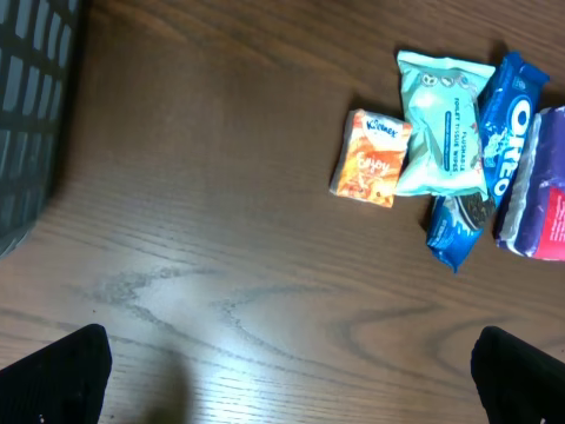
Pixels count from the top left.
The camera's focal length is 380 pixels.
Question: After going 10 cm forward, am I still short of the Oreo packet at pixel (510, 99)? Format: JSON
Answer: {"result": true}

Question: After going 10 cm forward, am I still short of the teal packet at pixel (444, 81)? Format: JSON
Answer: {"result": true}

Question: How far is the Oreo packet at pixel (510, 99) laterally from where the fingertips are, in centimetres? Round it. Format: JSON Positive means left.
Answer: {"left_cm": -19}

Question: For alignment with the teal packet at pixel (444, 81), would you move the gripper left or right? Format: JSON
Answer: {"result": "right"}

